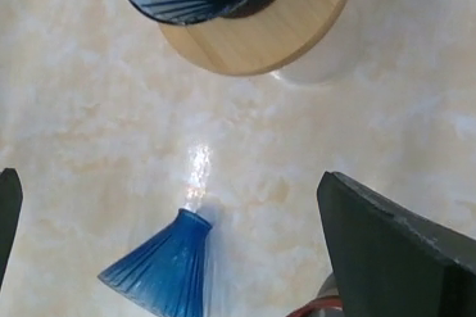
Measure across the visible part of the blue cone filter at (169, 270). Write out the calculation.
Physical span ≈ 8.1 cm
Endpoints: (147, 309), (201, 217)
Span in the image = sqrt((201 - 147)^2 + (309 - 217)^2) = 107 px
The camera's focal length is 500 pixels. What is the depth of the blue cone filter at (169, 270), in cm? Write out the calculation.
Distance = focal length * physical span / span in the image = 500 * 8.1 / 107 = 37.9 cm
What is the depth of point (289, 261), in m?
0.388
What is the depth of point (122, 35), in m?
0.505
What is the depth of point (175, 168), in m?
0.453
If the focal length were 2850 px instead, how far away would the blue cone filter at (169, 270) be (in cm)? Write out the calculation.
Distance = focal length * physical span / span in the image = 2850 * 8.1 / 107 = 215.7 cm
